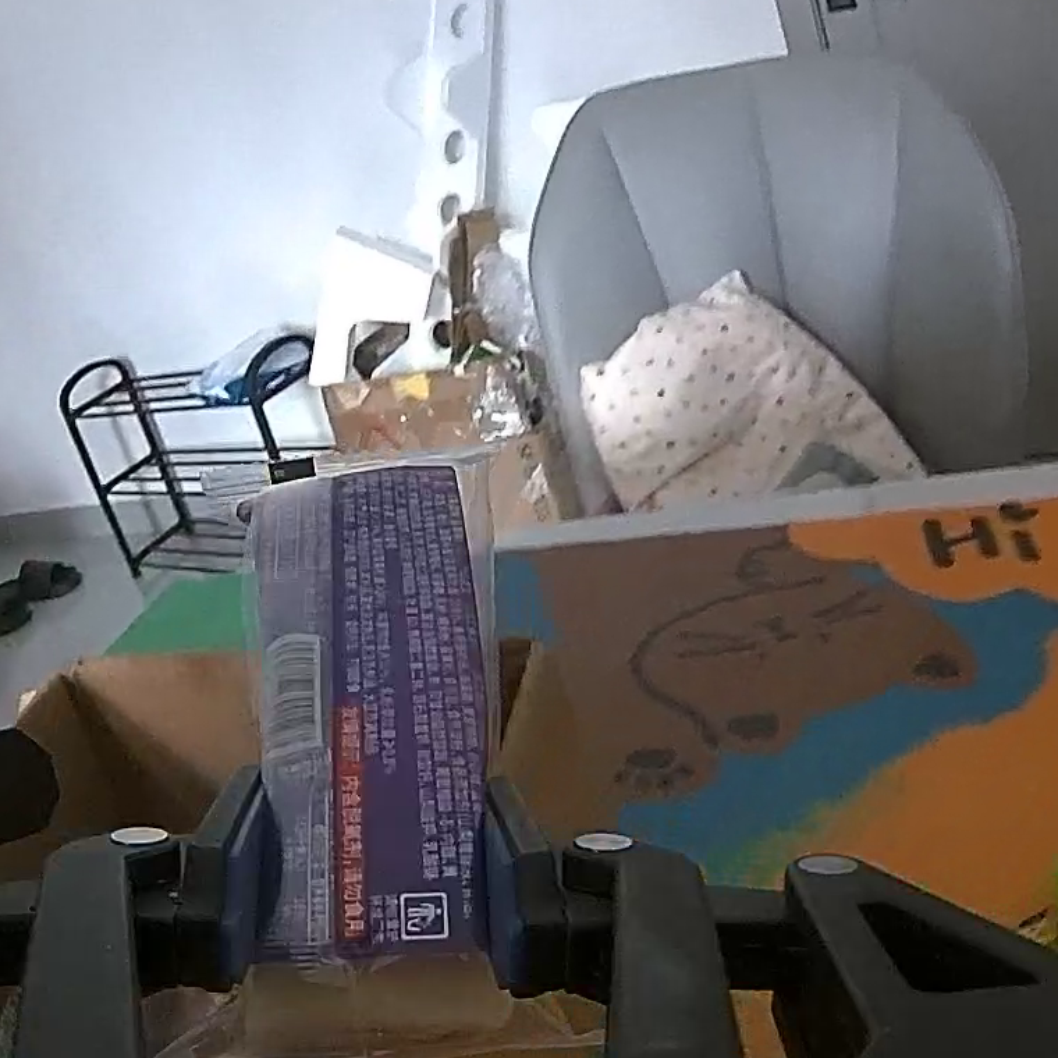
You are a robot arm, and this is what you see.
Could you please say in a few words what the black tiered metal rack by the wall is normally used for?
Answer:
Storing shoes or small items
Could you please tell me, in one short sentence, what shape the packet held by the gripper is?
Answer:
The packet is roughly rectangular.
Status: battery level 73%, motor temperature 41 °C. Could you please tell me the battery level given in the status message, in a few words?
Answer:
73%
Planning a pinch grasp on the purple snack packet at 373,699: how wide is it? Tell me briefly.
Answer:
About 3.2cm across.
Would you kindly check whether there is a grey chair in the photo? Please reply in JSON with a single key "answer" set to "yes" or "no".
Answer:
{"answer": "yes"}
